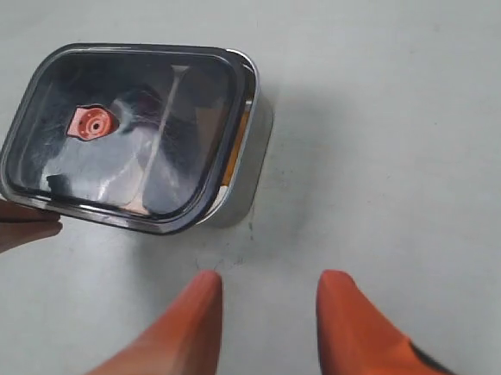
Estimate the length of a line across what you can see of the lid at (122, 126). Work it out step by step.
Physical size: about 14.4 cm
Edge pixels: (103, 221), (140, 45)
Apparent size = sqrt((140 - 103)^2 + (221 - 45)^2) = 180 px
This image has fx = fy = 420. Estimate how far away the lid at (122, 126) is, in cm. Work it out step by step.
Depth = focal length * physical size / apparent size = 420 * 14.4 / 180 = 33.6 cm
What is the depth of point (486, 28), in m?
0.335
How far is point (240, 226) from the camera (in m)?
0.362
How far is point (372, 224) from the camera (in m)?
0.322
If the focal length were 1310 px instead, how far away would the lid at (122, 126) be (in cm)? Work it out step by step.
Depth = focal length * physical size / apparent size = 1310 * 14.4 / 180 = 104.8 cm
